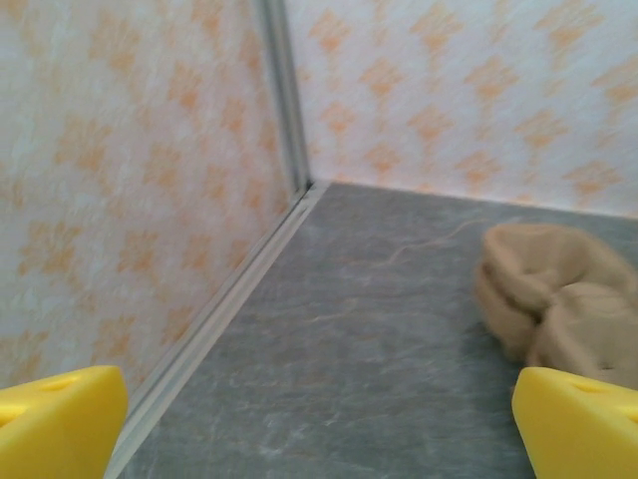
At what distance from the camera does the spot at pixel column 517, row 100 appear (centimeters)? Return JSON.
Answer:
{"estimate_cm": 49.5}
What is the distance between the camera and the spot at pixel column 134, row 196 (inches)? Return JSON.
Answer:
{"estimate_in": 15.8}
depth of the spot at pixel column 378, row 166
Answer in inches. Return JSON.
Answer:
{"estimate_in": 25.1}
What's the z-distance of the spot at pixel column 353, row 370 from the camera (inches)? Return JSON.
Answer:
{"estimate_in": 15.0}
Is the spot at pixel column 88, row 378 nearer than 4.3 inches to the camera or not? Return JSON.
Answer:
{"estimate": true}
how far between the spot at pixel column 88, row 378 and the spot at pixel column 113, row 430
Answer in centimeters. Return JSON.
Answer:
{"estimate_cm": 1.7}
